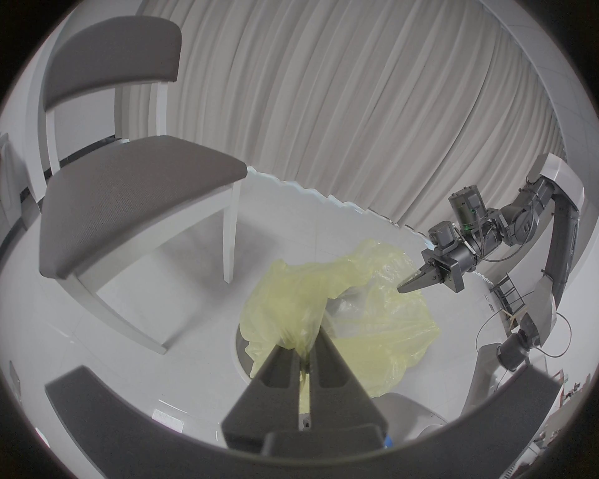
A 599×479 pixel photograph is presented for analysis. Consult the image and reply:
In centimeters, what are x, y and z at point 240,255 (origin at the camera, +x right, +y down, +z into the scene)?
(-25.8, 6.4, 67.9)

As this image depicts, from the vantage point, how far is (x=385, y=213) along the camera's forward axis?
1.40m

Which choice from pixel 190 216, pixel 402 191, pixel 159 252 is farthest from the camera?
pixel 402 191

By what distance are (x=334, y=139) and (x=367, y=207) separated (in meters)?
0.66

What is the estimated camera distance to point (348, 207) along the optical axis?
1.42 meters

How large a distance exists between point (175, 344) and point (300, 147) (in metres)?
1.37

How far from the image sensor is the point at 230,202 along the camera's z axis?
344mm

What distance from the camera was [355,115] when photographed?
936 millimetres

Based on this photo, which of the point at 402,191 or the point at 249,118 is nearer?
the point at 249,118

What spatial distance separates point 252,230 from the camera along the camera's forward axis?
0.81 metres

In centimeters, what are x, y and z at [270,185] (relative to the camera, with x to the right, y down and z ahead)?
(-23.2, -43.6, 122.8)

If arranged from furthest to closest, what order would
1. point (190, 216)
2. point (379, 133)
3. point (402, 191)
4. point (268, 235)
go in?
point (402, 191) → point (379, 133) → point (268, 235) → point (190, 216)

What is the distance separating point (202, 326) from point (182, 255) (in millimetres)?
309

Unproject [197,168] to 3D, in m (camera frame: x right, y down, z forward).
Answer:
(-0.188, -0.132, 0.251)

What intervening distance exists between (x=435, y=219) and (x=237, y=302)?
184.3cm

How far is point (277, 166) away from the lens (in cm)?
126.4

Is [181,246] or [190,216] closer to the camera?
[190,216]

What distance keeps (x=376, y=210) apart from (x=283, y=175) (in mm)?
894

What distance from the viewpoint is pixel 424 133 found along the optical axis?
2.971ft

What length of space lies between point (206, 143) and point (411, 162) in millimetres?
1766

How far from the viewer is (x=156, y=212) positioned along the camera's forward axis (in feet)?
0.55

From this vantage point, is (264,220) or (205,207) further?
(264,220)

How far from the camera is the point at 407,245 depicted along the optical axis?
130.6cm
